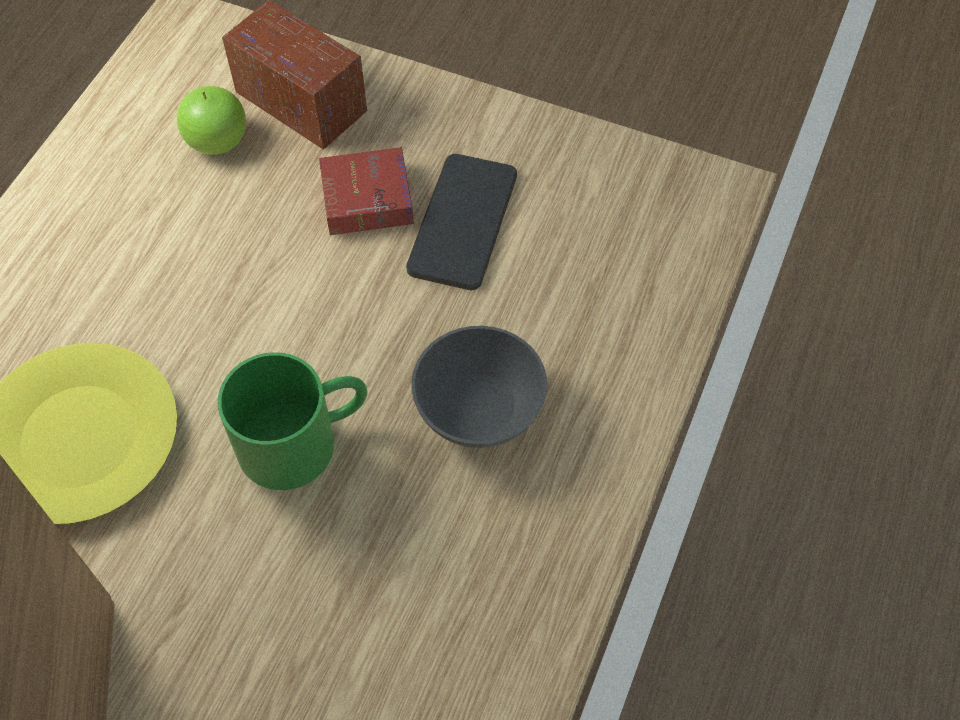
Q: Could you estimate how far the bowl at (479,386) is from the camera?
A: 42.1 inches
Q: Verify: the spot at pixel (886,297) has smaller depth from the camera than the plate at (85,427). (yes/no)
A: no
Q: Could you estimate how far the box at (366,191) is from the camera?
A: 45.4 inches
